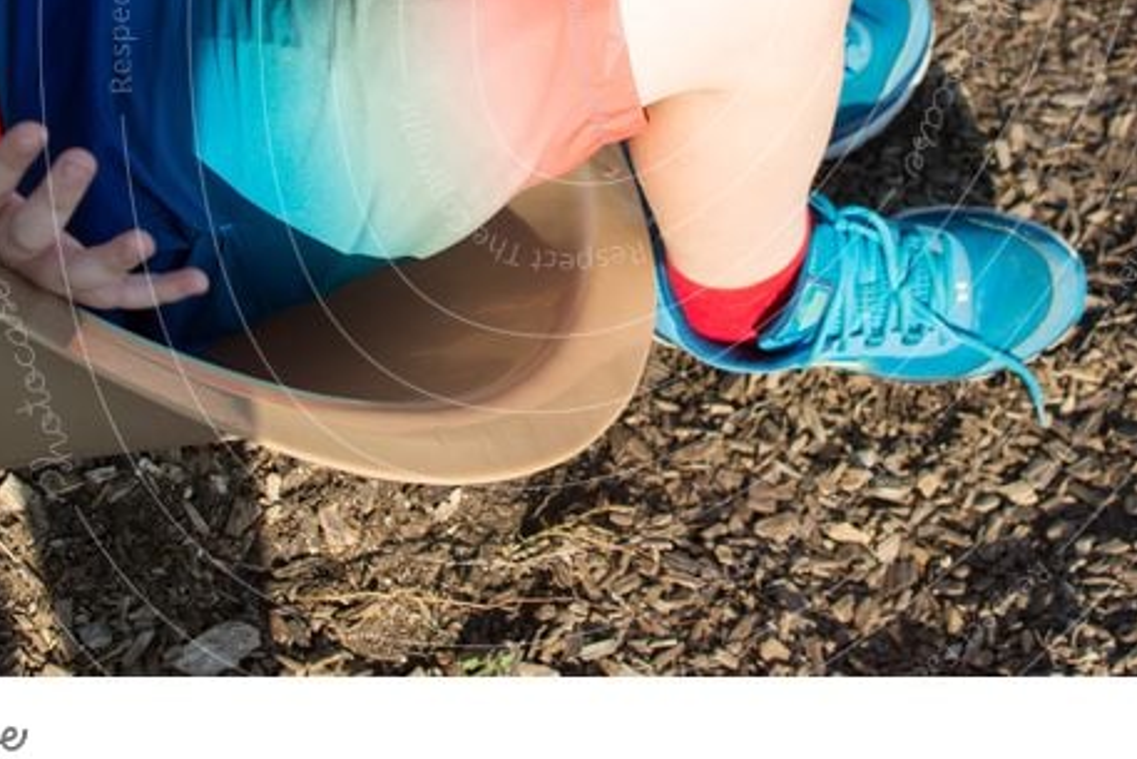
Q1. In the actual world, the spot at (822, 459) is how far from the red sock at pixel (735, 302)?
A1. About 0.10m.

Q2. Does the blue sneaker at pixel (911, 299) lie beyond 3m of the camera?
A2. No.

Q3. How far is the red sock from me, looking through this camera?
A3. About 1.45m.

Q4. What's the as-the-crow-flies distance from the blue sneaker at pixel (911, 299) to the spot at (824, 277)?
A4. About 0.05m.

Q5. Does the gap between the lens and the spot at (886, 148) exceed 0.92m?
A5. Yes.

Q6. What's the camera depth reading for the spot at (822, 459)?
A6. About 1.50m.

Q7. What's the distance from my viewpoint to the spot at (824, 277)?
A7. About 1.47m.

